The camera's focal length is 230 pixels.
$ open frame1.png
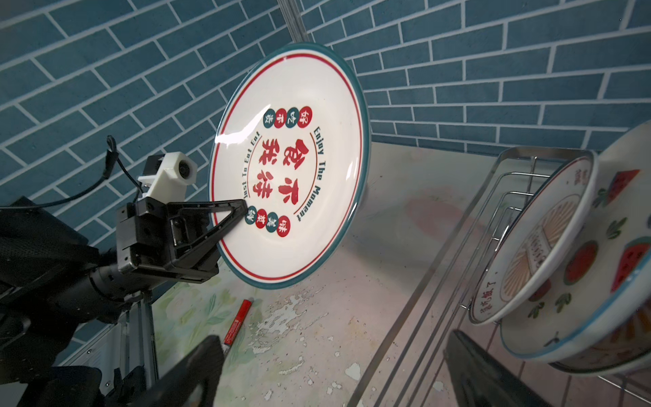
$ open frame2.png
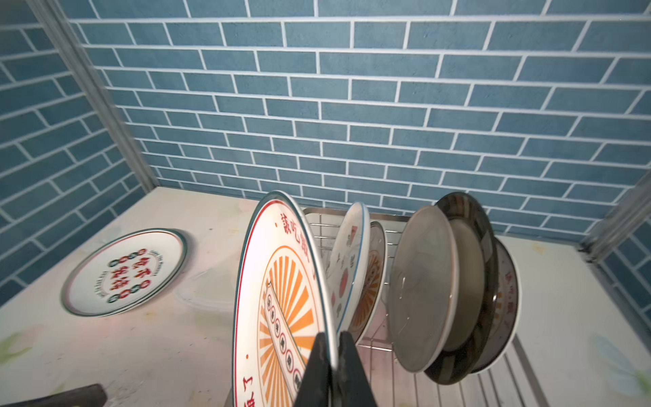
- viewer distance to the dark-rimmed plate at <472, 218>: 26.6 centimetres
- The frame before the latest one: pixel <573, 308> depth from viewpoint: 16.8 centimetres
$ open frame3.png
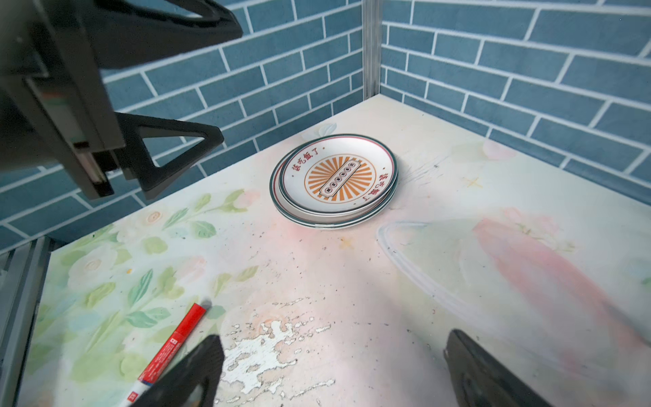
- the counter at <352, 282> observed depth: 27.7 centimetres
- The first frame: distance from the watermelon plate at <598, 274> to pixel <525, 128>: 36.8 centimetres
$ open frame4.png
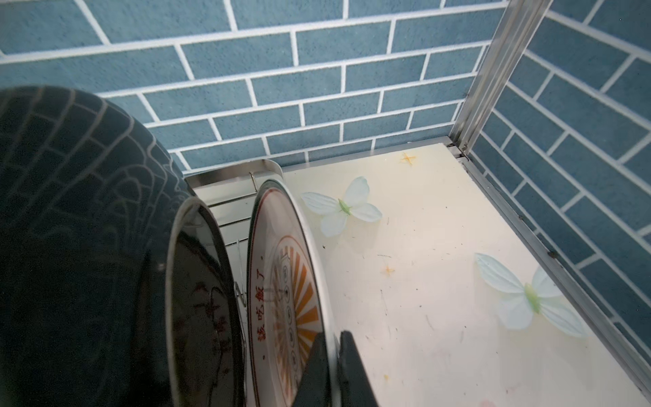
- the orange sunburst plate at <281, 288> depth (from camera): 16.8 centimetres
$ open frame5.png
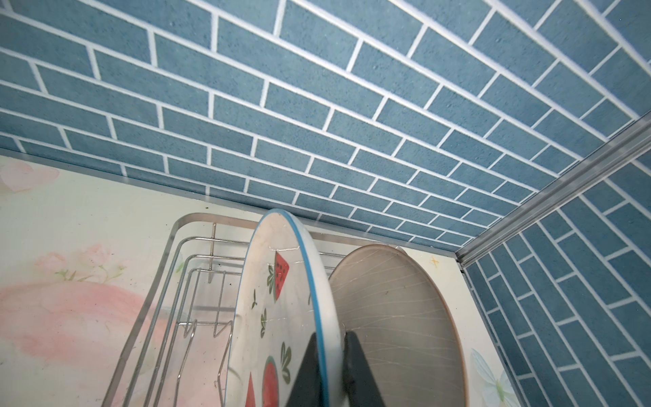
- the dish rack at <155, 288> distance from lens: 29.2 centimetres
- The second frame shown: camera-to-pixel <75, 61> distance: 52.2 centimetres
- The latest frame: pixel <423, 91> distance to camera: 31.8 centimetres
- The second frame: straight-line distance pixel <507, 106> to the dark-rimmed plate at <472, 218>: 28.4 centimetres
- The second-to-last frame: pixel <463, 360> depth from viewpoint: 22.5 centimetres
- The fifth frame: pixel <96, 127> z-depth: 32.2 centimetres
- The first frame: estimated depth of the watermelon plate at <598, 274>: 16.1 centimetres
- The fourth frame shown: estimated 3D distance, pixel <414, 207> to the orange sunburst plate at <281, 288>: 23.4 centimetres
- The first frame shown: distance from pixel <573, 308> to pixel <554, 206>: 11.8 centimetres
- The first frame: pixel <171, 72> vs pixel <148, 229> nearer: Pixel <148, 229>
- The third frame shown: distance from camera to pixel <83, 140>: 8.8 centimetres
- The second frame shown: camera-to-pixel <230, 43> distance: 45.0 centimetres
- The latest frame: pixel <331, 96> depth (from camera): 31.4 centimetres
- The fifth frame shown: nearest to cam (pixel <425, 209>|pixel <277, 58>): Pixel <277, 58>
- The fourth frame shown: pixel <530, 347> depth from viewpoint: 23.1 centimetres
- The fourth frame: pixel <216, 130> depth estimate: 32.7 centimetres
